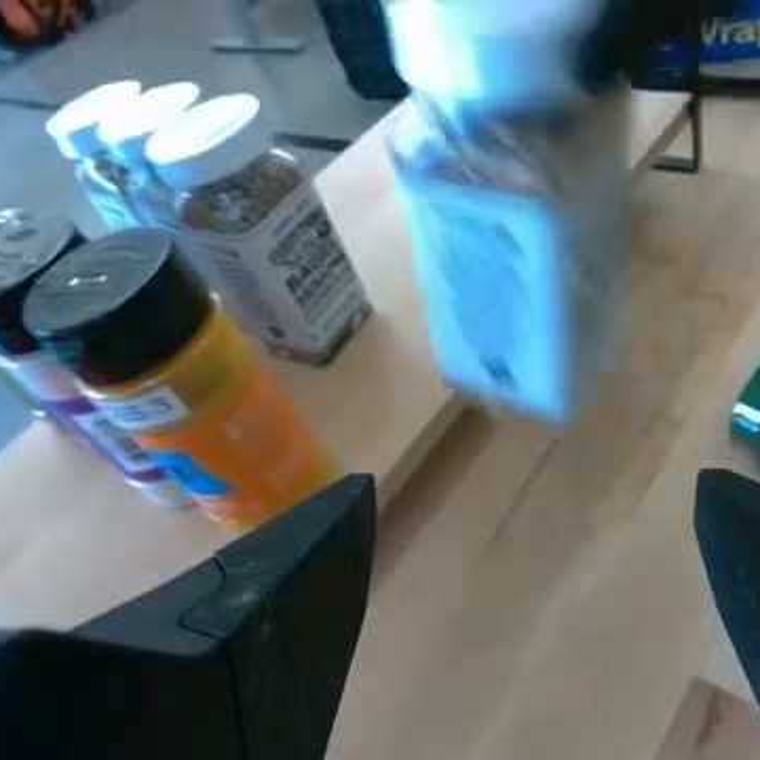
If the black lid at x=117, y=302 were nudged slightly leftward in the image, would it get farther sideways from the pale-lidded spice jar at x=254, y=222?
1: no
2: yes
2: yes
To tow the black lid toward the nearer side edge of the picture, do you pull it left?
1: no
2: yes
2: yes
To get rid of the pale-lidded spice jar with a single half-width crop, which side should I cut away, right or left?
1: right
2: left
2: left
